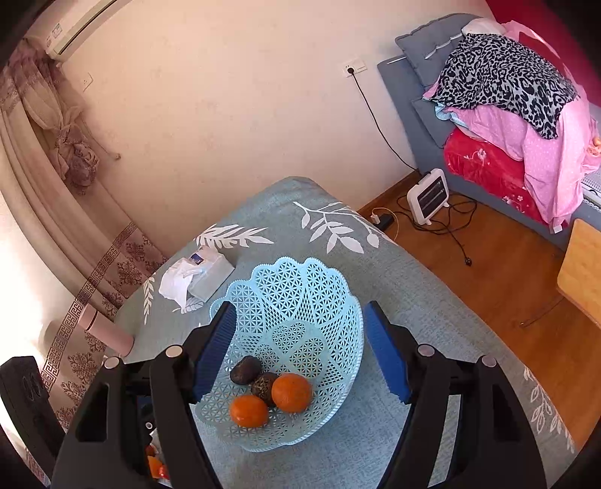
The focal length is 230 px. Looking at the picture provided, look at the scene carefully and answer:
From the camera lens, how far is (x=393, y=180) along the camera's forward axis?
145.8 centimetres

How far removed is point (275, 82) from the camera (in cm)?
98.3

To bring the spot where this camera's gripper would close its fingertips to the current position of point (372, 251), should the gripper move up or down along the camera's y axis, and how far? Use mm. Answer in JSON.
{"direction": "up", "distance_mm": 31}

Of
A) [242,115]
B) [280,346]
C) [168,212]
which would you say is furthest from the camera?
[168,212]

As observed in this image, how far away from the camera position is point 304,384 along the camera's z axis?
184 millimetres

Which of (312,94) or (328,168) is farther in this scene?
(328,168)

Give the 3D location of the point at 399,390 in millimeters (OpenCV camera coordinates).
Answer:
(37, 52, 67)

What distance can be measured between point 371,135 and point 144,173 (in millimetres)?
1338

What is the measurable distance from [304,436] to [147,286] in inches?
24.99

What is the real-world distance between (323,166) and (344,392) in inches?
50.05

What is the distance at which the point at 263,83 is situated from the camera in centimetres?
96.9

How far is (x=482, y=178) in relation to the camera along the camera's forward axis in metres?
0.885

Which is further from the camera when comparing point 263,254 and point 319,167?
point 319,167

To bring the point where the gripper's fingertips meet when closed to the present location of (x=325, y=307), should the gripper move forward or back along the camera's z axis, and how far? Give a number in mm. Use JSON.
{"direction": "forward", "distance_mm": 120}

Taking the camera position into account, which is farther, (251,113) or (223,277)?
(251,113)

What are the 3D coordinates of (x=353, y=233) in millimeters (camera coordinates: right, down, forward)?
(79, -18, 323)

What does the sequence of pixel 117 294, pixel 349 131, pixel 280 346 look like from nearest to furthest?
pixel 280 346 < pixel 117 294 < pixel 349 131

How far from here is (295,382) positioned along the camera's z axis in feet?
0.604

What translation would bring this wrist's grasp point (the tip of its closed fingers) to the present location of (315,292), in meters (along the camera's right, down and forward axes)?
(0.019, 0.016, 0.133)

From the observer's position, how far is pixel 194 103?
0.917 meters

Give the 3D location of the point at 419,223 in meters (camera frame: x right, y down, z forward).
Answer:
(0.694, -0.130, 1.185)

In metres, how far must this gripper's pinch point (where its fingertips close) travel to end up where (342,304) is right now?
0.106

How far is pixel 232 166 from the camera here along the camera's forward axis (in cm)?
113.4

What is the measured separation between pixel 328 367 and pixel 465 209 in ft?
4.375

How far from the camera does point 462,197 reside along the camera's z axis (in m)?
1.144

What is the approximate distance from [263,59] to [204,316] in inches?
47.76

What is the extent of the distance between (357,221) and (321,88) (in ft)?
3.606
